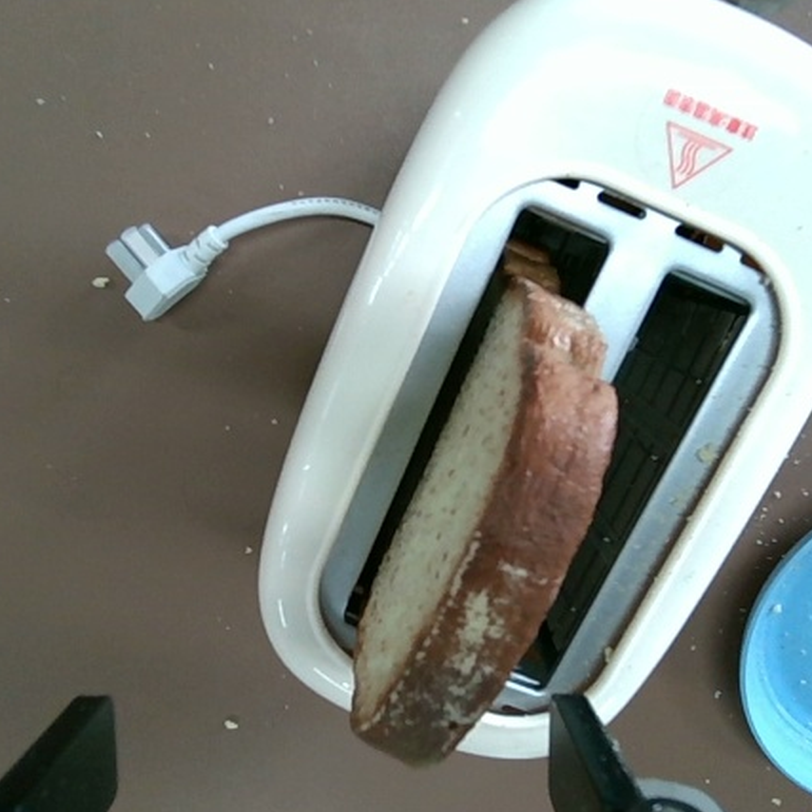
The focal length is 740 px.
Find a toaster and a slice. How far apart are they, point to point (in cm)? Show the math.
Toaster: pixel (634, 130), depth: about 17.5 cm
Slice: pixel (495, 523), depth: about 13.1 cm
Gap across the image: about 9.7 cm
Depth gap = 17.5 - 13.1 = 4.4 cm
Straight-line distance = sqrt(gap across the image^2 + depth gap^2) = sqrt(9.7^2 + 4.4^2) = 10.7 cm
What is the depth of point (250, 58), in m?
0.319
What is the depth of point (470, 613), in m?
0.134
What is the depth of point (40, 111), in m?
0.328
